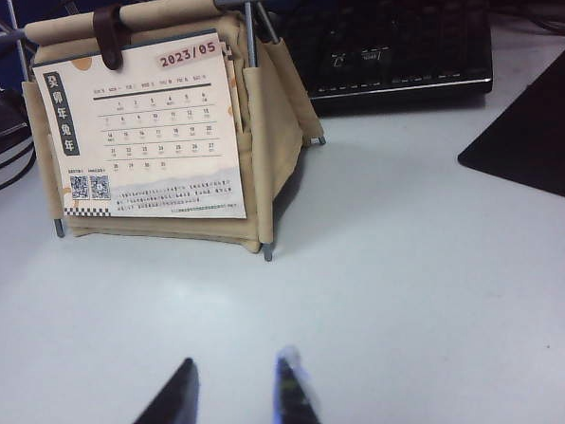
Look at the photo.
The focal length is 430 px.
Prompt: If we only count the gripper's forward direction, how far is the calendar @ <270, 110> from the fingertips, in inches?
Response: Roughly 8.0in.

